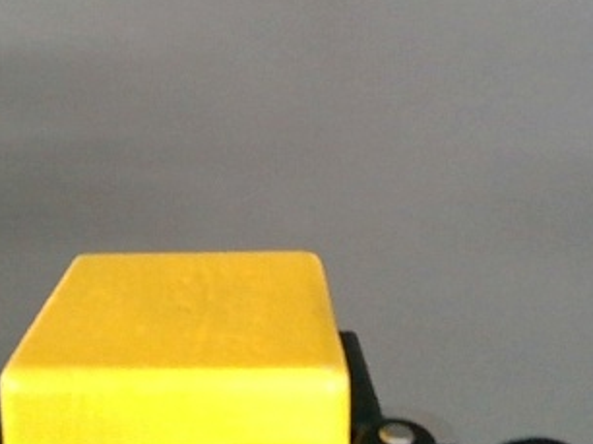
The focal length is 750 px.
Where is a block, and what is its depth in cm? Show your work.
Position in the image: (173, 388)
Opposite edges: (2, 414), (347, 414)
Size in the image = 347 − 2 = 345 px
Real size ≈ 4.9 cm
Distance from the camera = focal length × real size / size in the image = 750 × 4.9 / 345 = 10.7 cm
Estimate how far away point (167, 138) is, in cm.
44.6
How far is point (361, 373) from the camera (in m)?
0.138
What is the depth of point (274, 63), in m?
0.429
